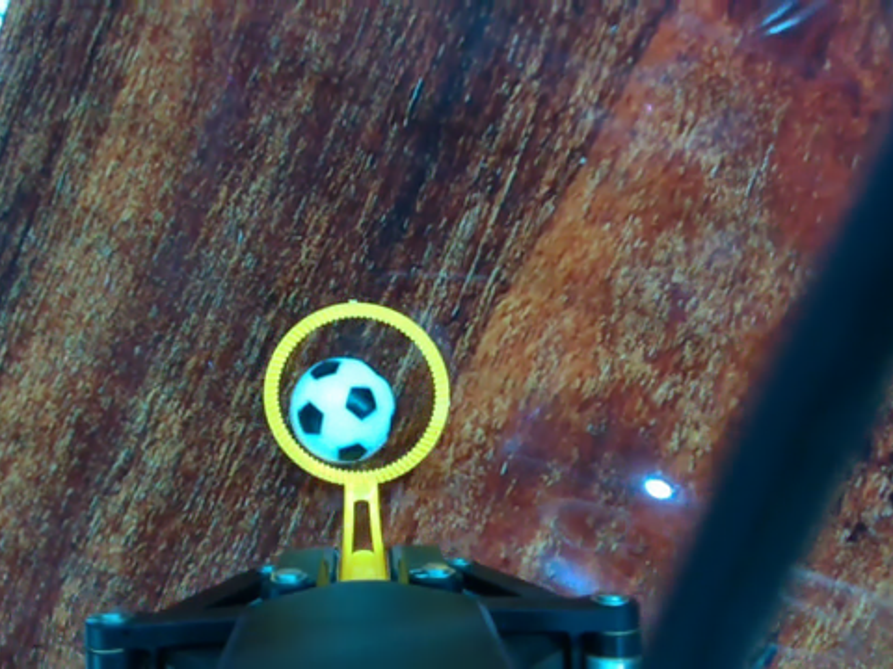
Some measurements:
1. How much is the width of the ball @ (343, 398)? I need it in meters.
0.033 meters
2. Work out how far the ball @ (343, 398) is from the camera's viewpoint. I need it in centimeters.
26.7 centimeters
